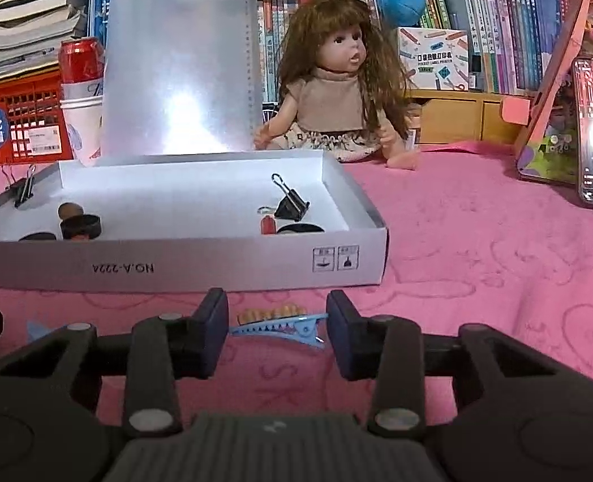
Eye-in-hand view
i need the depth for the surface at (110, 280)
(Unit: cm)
~22.9 cm
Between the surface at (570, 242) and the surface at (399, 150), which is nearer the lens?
The surface at (570, 242)
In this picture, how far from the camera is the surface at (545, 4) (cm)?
~56.4 cm
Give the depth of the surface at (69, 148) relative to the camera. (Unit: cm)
~57.7 cm
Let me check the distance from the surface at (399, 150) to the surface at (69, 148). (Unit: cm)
~48.7 cm
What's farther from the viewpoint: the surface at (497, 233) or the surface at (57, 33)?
The surface at (57, 33)
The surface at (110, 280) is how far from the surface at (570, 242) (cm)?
~34.3 cm
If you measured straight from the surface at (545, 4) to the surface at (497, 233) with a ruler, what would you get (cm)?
~54.7 cm
